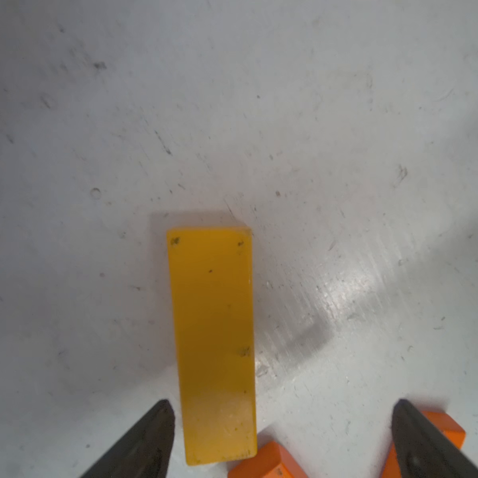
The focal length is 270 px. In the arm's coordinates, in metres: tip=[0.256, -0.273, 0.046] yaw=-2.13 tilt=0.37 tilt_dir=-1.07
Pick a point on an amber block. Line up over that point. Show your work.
Amber block: pixel (212, 344)
Where the gripper would land: (258, 363)
Offset right in the image ≈ -0.019 m
Offset up in the image ≈ 0.017 m
Image right, in the arm's axes = (cos(yaw), sin(yaw)) = (cos(-2.13), sin(-2.13)) = (-0.531, -0.848)
Image up, in the arm's axes = (-sin(yaw), cos(yaw)) = (0.848, -0.531)
Move = offset right × image right + offset up × image up = -0.019 × (-0.531, -0.848) + 0.017 × (0.848, -0.531) = (0.025, 0.007) m
Target = tip + move = (0.256, -0.273) + (0.025, 0.007) = (0.281, -0.266) m
Distance to move = √(0.025² + 0.007²) = 0.026 m
Lined up before moving (within 0.02 m)? 0.026 ≥ 0.02, so no
